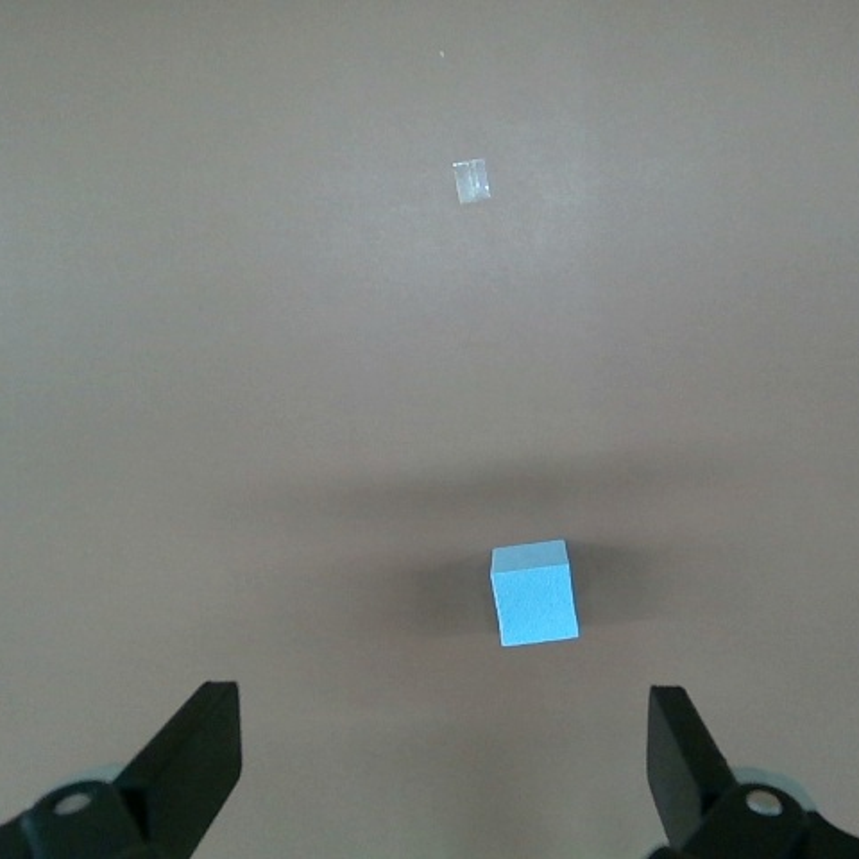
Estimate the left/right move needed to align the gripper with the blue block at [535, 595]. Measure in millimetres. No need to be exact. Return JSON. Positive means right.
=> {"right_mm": 44}
